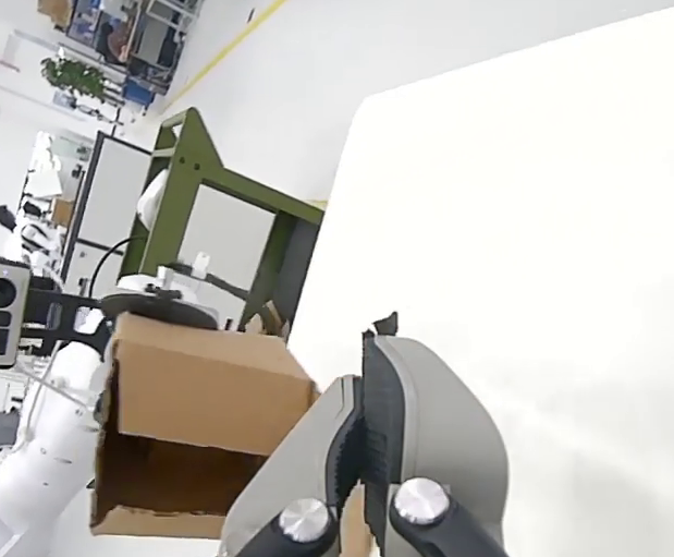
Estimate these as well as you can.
> What's the z-distance of the carton at (206, 379) from the camera?
a) 0.03 m
b) 0.20 m
c) 0.06 m
d) 0.11 m
b) 0.20 m
> How far does the camera sit from the spot at pixel (434, 35)?
a) 1.04 m
b) 1.75 m
b) 1.75 m
> Taking depth into account, what's the distance between the spot at pixel (510, 87) and the carton at (206, 379)?
a) 0.61 m
b) 0.40 m
b) 0.40 m
> Depth estimate for the spot at pixel (222, 131), please.
a) 3.32 m
b) 1.78 m
a) 3.32 m
> need distance the spot at pixel (451, 141) to the spot at pixel (310, 505)
a) 0.34 m
b) 1.05 m
c) 0.72 m
d) 0.50 m
d) 0.50 m
> depth of the spot at pixel (610, 265)
a) 1.59 m
b) 0.57 m
c) 0.34 m
d) 0.95 m
c) 0.34 m
> Which one is farther, camera-wise: the spot at pixel (451, 141) or the spot at pixel (417, 21)?
a) the spot at pixel (451, 141)
b) the spot at pixel (417, 21)
b) the spot at pixel (417, 21)
> Given 0.2 m, is the spot at pixel (310, 505) nearer the camera than that?
a) No
b) Yes
b) Yes
